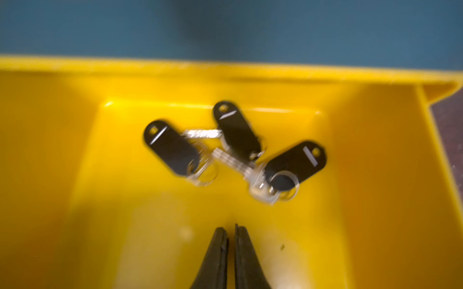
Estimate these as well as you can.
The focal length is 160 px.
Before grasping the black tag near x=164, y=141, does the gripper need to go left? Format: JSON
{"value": true}
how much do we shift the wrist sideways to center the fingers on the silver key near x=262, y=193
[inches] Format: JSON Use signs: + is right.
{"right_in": 0.9}
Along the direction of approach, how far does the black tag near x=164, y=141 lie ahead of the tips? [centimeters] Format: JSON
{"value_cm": 4.4}
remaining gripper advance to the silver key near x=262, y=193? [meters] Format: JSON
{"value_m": 0.021}
